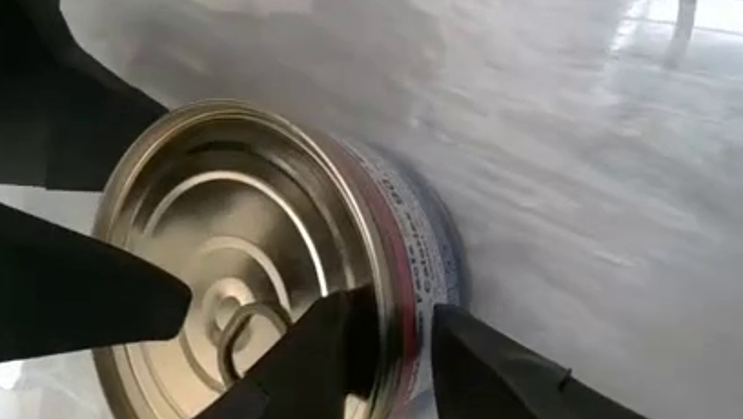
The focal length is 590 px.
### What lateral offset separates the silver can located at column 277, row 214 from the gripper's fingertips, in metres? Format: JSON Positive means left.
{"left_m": 0.021}

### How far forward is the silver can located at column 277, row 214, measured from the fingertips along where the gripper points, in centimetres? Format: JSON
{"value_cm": 0.7}

